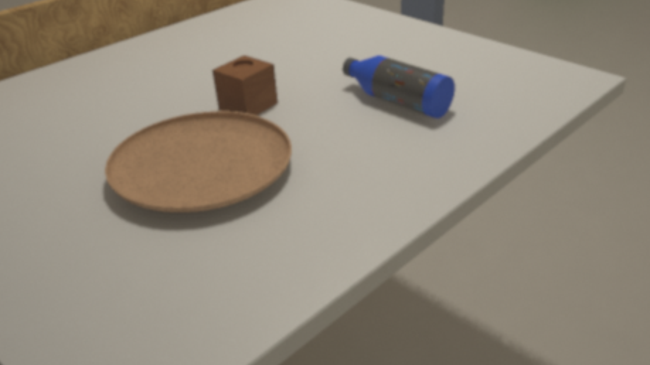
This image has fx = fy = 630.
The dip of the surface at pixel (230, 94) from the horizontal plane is 90 deg.
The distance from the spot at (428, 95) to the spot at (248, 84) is 261 mm.
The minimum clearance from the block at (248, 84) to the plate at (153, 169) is 21 mm.
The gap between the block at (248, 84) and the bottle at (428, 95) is 113 mm.
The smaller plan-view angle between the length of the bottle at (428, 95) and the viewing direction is 46 deg.
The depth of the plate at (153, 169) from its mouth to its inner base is 18 mm.
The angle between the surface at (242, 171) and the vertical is 90 deg.
